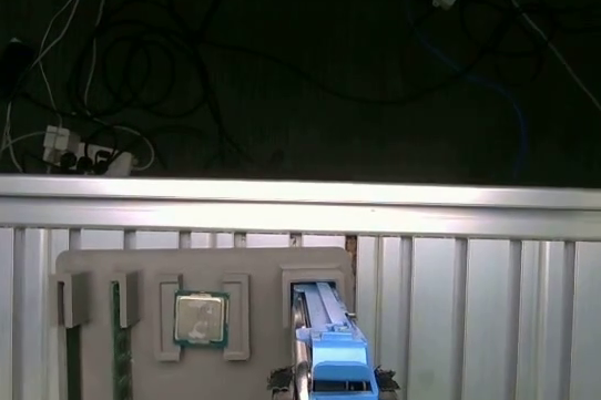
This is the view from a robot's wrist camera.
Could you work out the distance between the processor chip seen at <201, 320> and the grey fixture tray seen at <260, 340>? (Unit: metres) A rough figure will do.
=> 0.04 m
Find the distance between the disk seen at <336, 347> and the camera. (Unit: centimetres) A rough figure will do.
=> 14 cm
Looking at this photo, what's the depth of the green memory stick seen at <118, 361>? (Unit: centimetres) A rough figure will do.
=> 28 cm
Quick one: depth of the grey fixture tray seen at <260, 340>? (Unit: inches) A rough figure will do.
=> 12 in
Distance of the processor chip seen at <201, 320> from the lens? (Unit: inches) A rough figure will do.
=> 12 in
